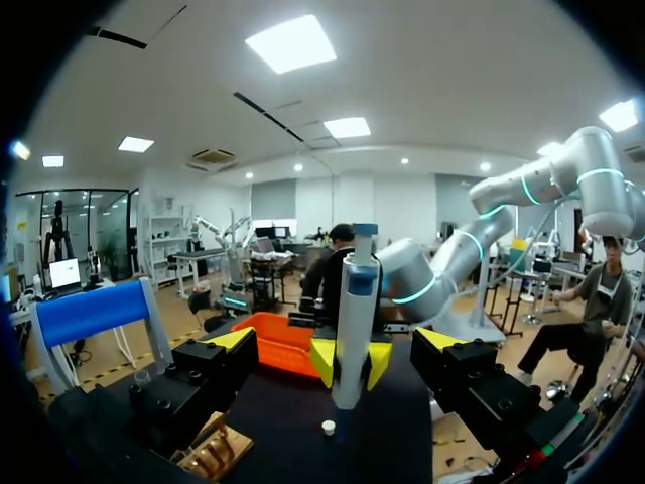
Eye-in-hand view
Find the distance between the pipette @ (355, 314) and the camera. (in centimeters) 13.2 centimeters
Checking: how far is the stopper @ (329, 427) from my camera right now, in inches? 11.0 inches
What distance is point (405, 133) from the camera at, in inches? 112.9 inches
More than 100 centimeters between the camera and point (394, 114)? yes
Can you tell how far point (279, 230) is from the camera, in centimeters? 578.6 centimeters
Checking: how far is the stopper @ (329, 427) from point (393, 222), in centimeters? 514.5 centimeters
